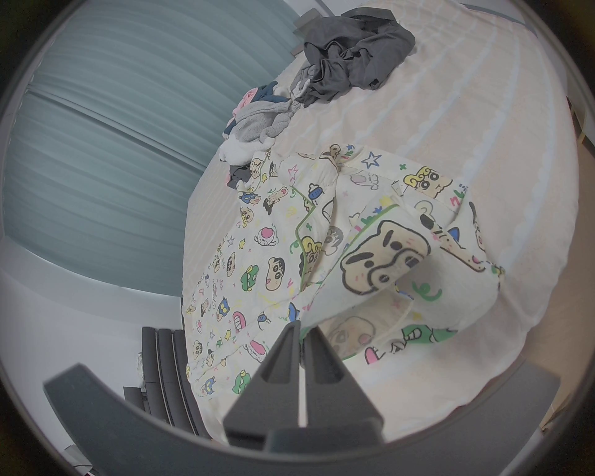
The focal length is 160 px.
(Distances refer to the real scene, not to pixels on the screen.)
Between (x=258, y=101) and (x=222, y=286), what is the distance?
1.635 ft

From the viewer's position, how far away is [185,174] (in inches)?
44.87

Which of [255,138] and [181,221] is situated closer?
[255,138]

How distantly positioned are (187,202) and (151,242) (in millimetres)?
584

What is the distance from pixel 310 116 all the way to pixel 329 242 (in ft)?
1.055

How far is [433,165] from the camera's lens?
133 millimetres

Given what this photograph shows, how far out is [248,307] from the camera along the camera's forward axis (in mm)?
243

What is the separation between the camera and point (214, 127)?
1.043 meters

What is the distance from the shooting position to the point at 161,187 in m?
1.085

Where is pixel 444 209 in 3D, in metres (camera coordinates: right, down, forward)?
(0.139, -0.028, 0.117)

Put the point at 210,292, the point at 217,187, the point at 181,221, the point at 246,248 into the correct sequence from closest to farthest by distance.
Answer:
the point at 246,248
the point at 210,292
the point at 217,187
the point at 181,221

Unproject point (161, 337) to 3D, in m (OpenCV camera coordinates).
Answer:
(-1.362, 0.991, 1.146)

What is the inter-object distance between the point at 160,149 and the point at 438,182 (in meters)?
1.570

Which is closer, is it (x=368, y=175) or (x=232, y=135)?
(x=368, y=175)

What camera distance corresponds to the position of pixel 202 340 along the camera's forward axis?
1.104 feet

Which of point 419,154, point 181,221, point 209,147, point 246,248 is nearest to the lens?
point 419,154

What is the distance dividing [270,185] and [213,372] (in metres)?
0.408

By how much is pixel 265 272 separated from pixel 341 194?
15.8 cm

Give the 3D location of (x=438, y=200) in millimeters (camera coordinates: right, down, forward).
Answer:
(135, -36, 121)

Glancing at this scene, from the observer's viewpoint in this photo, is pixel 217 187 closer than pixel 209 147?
Yes

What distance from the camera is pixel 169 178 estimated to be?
108.6 centimetres

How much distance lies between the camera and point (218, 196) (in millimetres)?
578

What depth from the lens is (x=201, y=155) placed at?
3.666 feet
